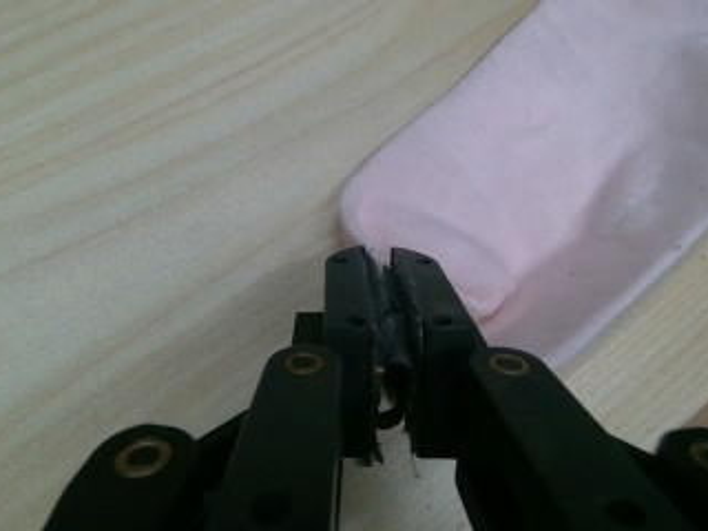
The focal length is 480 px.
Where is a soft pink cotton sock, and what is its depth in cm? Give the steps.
Position in the image: (563, 173)
Edges: (494, 51), (672, 262)
Apparent size = √((672 − 494)² + (262 − 51)²) = 276 px
Actual size ≈ 7.5 cm
Depth = focal length × actual size ÷ apparent size = 480 × 7.5 ÷ 276 = 13.0 cm
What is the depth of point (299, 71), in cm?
12.9
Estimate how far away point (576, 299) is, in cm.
10.9
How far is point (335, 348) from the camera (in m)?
0.073
